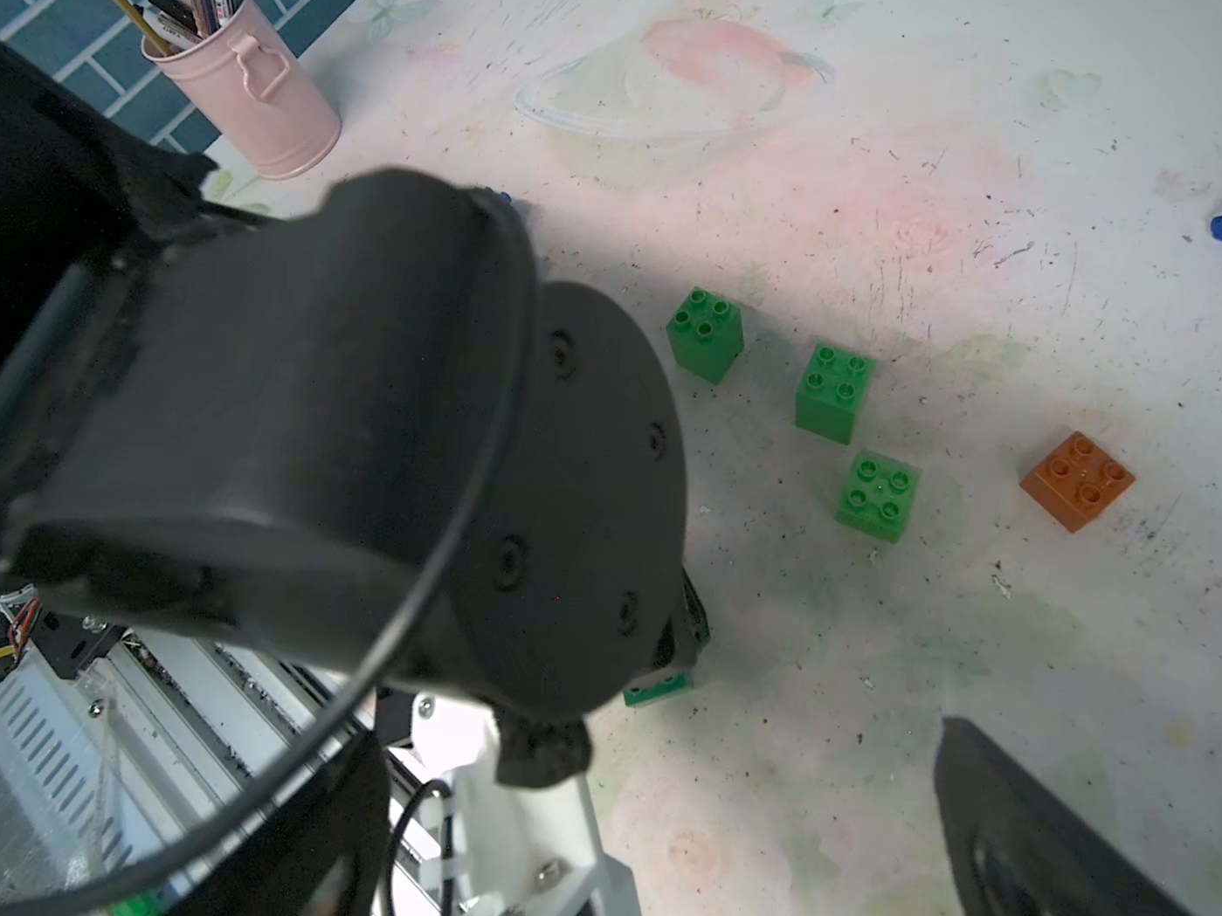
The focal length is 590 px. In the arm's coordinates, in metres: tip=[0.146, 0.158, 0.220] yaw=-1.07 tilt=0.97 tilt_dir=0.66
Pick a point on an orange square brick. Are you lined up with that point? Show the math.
Orange square brick: pixel (1077, 478)
Spot straight below the gripper: (749, 749)
Gap right in the image ≈ 0.163 m
Gap up in the image ≈ 0.108 m
Image right, in the arm's axes = (cos(yaw), sin(yaw)) = (cos(-1.07), sin(-1.07)) = (0.480, -0.877)
Image up, in the arm's axes = (-sin(yaw), cos(yaw)) = (0.877, 0.480)
Move = gap right × image right + gap up × image up = 0.163 × (0.480, -0.877) + 0.108 × (0.877, 0.480) = (0.173, -0.091) m
New position = tip + move = (0.146, 0.158) + (0.173, -0.091) = (0.319, 0.067) m
Length of the move = √(0.173² + (-0.091)²) = 0.195 m
Lined up (within 0.02 m)? 0.195 ≥ 0.02, so no
